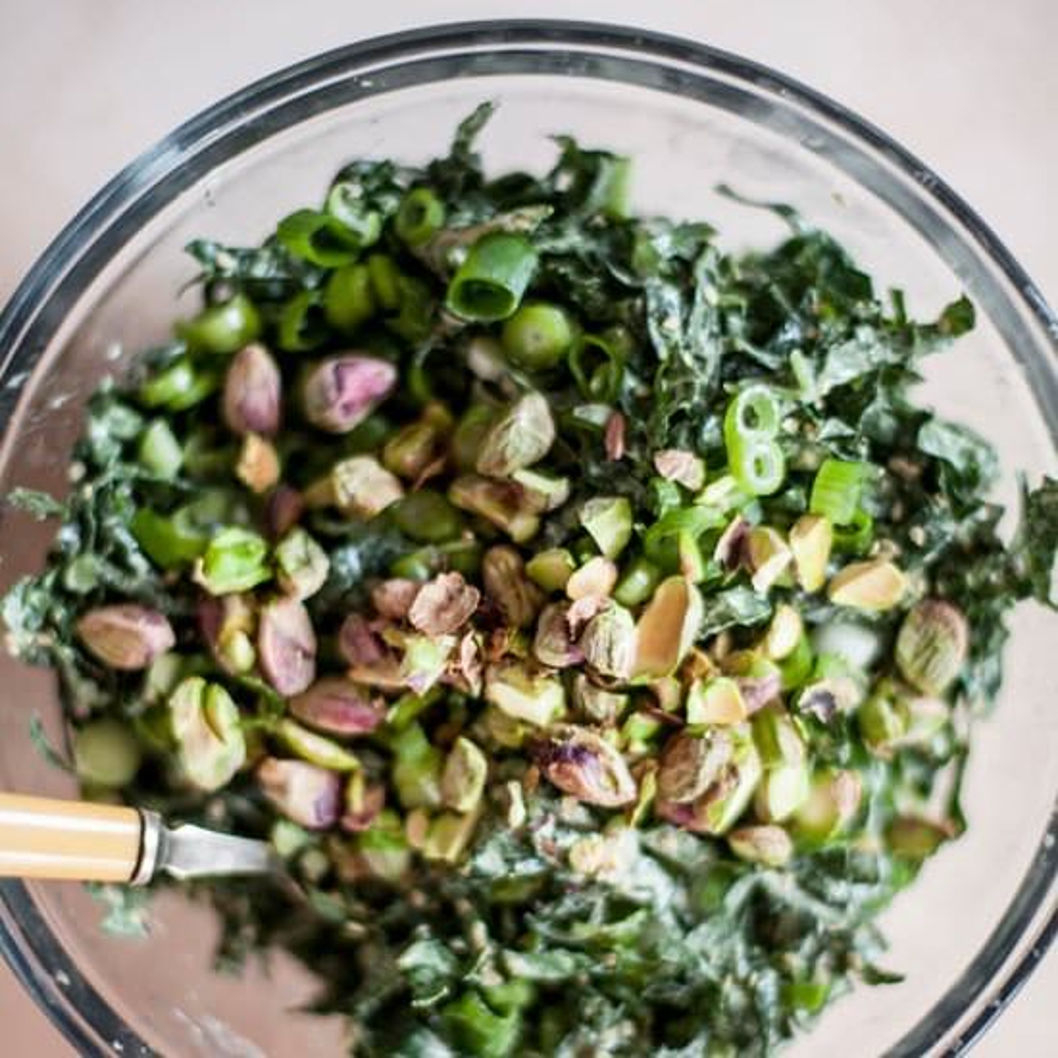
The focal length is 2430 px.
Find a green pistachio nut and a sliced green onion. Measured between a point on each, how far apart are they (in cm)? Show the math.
Green pistachio nut: at (204, 733), depth ~ 37.3 cm
Sliced green onion: at (493, 277), depth ~ 37.0 cm
Difference in the image plane ~ 8.2 cm
Depth difference = 37.3 - 37.0 = 0.3 cm
Straight-line distance = sqrt(difference in the image plane**2 + depth difference**2) = sqrt(8.2**2 + 0.3**2) = 8.2 cm
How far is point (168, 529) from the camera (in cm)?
38.1
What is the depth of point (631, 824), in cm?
37.1
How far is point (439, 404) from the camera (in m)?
0.385
